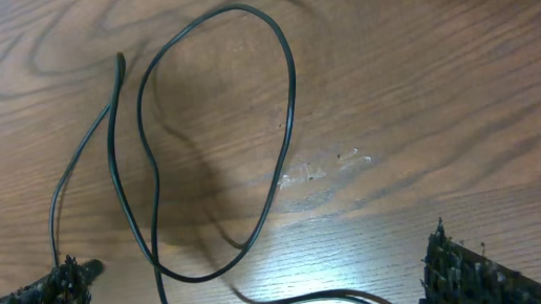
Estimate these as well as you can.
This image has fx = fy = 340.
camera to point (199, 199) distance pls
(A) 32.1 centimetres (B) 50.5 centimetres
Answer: A
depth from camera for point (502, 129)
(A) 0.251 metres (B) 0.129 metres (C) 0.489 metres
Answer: A
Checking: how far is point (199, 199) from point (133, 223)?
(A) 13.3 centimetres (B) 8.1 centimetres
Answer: B
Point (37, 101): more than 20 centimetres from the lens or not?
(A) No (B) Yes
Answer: B
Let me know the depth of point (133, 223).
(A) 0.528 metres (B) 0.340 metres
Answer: B
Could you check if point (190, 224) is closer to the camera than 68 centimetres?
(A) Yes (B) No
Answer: A
